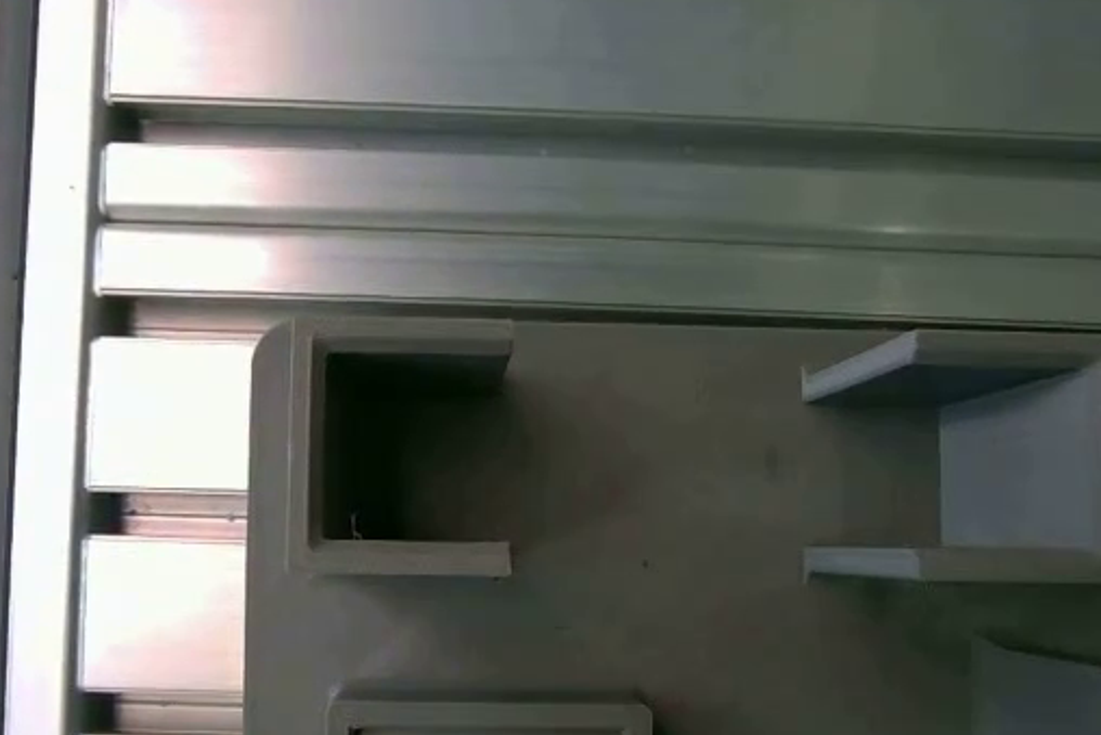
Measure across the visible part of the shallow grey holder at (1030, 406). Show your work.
Actual size ≈ 3.8 cm
Edge pixels: (965, 332), (965, 579)
Size in pixels = 579 − 332 = 247 px
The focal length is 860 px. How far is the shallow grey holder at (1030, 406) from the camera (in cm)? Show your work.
Distance = focal length × actual size / size in pixels = 860 × 3.8 / 247 = 13.2 cm
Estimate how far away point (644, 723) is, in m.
0.153
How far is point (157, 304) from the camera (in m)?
0.176
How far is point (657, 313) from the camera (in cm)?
17.3
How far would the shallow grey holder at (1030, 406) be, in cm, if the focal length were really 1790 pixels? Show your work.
Distance = focal length × actual size / size in pixels = 1790 × 3.8 / 247 = 27.5 cm
